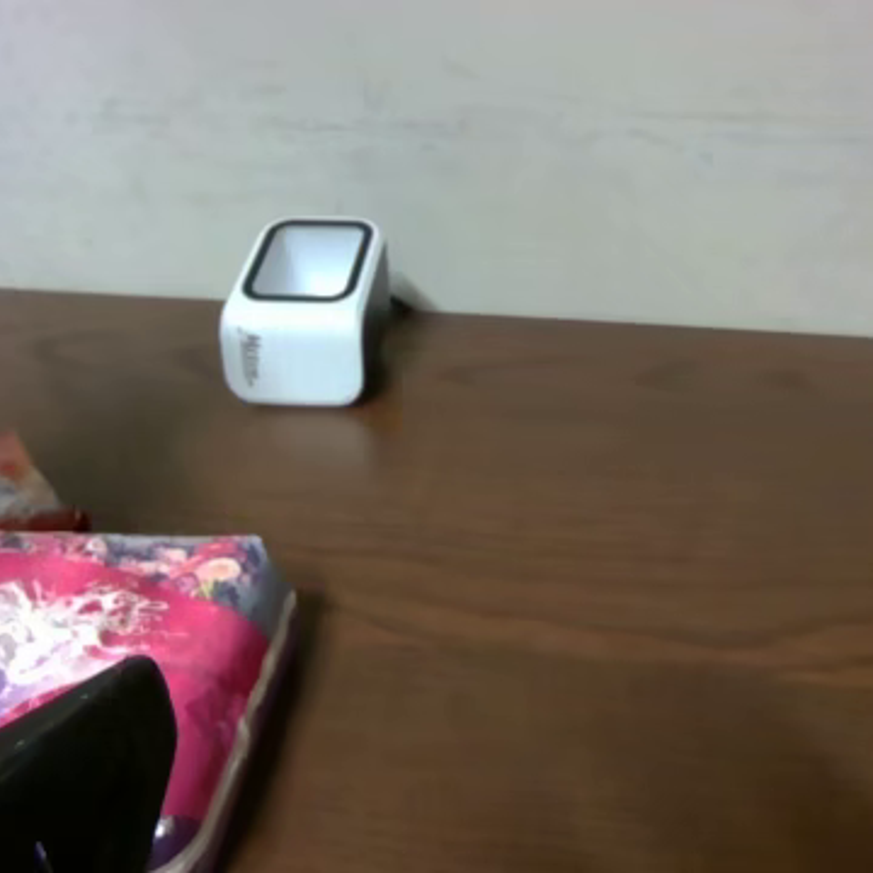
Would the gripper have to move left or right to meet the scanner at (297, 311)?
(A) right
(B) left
B
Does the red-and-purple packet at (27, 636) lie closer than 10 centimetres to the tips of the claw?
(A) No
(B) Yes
A
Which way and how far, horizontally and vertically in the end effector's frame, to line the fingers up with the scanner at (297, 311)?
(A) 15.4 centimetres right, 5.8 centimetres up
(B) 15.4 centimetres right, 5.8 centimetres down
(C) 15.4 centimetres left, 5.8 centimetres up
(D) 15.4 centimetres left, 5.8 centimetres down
D
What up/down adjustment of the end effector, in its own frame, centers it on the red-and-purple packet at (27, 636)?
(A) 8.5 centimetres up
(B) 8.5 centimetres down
B
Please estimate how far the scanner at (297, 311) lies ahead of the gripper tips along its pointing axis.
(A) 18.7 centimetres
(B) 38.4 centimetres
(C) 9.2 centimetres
B
